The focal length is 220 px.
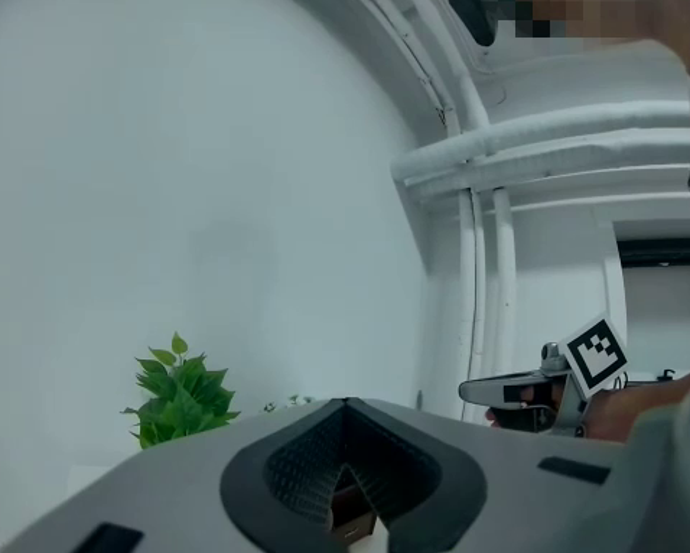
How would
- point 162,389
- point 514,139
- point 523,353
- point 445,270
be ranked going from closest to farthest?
point 162,389, point 514,139, point 523,353, point 445,270

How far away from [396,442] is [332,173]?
34.64 inches

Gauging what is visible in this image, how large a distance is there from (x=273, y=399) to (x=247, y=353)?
165mm

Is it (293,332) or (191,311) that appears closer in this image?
(191,311)

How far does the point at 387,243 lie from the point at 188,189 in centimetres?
85.3

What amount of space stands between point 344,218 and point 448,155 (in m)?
0.65

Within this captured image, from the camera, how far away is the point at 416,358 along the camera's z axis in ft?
3.99

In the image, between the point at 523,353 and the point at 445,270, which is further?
the point at 445,270

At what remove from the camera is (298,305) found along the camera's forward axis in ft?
2.14

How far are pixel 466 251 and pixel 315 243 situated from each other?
822 millimetres

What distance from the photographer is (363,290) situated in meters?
0.89

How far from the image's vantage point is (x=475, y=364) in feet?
2.96

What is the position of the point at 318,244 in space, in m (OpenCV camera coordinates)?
(-0.090, -0.108, 0.732)

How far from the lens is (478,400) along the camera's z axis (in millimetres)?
202

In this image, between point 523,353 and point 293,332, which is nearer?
point 293,332

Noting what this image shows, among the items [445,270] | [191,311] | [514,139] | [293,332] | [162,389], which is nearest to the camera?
[162,389]

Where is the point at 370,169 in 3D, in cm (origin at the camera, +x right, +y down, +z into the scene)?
(12.2, -52.1, 101.5)

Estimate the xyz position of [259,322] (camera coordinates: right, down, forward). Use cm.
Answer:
(-23.1, 12.2, 55.3)

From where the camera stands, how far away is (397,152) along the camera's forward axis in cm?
125.9

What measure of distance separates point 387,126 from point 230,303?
4.365 feet

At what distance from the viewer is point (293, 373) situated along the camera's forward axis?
61.4cm

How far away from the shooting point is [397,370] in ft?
3.46

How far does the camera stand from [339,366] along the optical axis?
75.9cm
